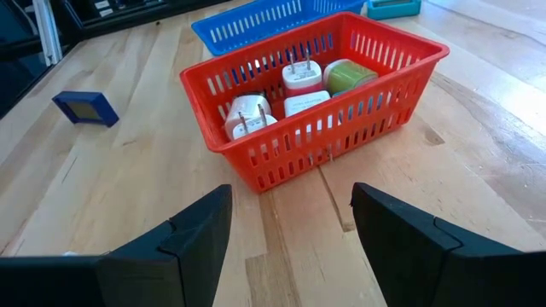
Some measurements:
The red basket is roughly 15.3 centimetres across.
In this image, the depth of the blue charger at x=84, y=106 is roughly 28.5 centimetres.
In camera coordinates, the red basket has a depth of 16.1 centimetres.
